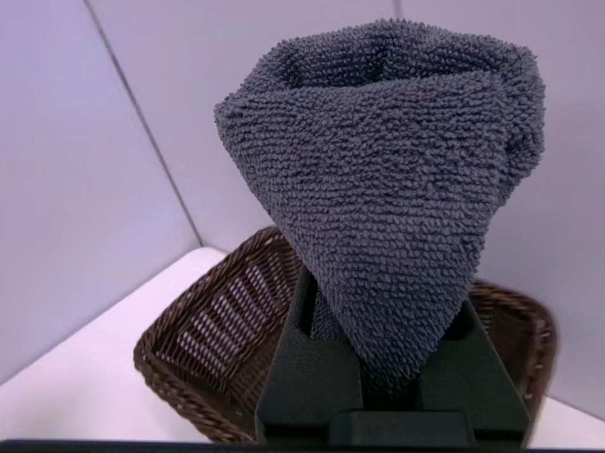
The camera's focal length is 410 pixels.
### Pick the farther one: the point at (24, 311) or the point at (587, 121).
the point at (24, 311)

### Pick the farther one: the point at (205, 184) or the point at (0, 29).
the point at (205, 184)

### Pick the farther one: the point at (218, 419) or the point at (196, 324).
the point at (196, 324)

